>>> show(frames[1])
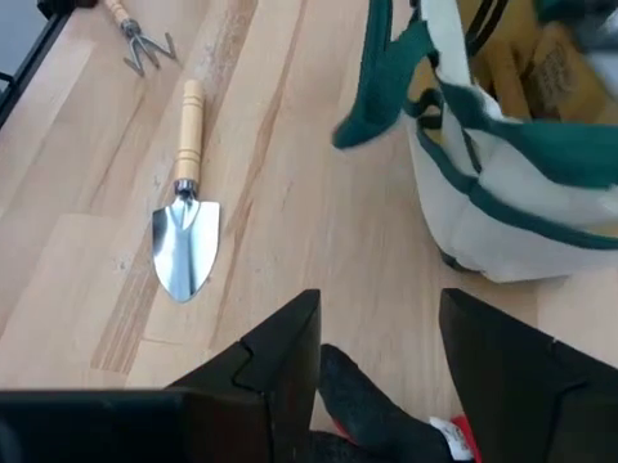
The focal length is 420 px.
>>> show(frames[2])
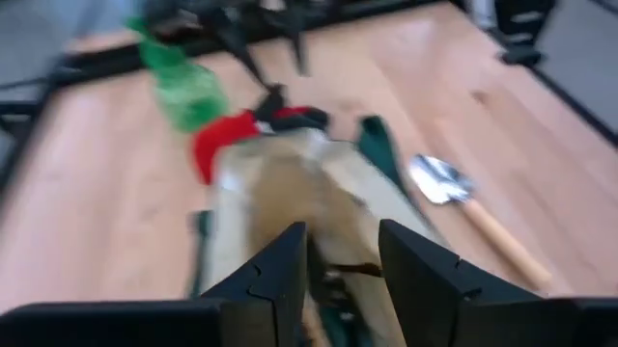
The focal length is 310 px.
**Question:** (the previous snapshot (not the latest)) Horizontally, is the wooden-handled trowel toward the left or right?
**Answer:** left

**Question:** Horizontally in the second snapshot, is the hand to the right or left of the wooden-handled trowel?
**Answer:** left

